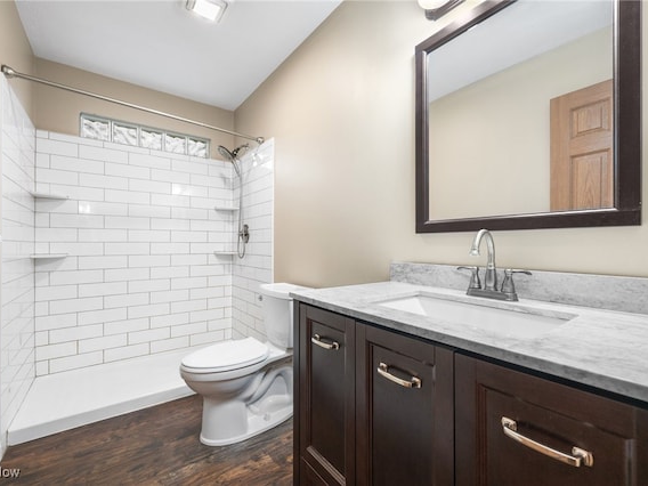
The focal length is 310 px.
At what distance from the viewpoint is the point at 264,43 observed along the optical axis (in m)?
2.22

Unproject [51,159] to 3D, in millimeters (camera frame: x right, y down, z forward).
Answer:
(-2143, -660, 2396)

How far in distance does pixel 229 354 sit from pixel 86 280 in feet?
5.39

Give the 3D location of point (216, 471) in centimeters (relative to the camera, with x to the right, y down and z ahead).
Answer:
(-52, 111, 149)

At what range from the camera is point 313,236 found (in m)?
2.10

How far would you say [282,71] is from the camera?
8.05ft

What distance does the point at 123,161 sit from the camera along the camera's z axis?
2682 mm

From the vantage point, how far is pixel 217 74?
260cm

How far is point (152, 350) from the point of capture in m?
2.80

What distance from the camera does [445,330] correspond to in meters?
0.69

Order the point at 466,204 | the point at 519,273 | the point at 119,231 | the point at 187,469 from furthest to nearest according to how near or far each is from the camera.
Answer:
the point at 119,231, the point at 187,469, the point at 466,204, the point at 519,273

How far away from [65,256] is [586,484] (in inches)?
123

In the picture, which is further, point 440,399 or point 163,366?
point 163,366

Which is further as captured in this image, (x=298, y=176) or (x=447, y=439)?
(x=298, y=176)

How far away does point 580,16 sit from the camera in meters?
0.97

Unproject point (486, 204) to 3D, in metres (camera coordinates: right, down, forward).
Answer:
(0.64, -0.15, 1.21)

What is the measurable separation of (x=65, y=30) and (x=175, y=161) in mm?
1127

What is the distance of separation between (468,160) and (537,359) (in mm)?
970

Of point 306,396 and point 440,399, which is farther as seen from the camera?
point 306,396

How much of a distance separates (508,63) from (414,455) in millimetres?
1351

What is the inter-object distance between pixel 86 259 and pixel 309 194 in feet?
6.50

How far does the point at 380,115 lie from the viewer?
1609 millimetres

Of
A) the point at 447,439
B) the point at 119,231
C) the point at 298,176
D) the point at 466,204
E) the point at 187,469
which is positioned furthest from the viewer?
the point at 119,231
